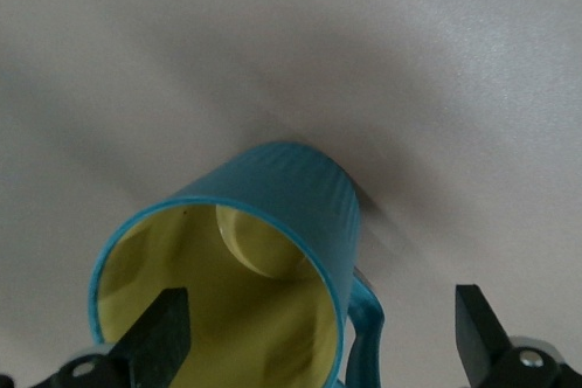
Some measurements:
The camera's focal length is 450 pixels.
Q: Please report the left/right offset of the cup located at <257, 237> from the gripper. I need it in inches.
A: From here, 1.4 in left.
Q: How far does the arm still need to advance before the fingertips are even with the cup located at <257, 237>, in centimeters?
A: It's 6.3 cm.
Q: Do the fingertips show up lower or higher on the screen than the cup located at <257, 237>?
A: The fingertips are lower in the image.
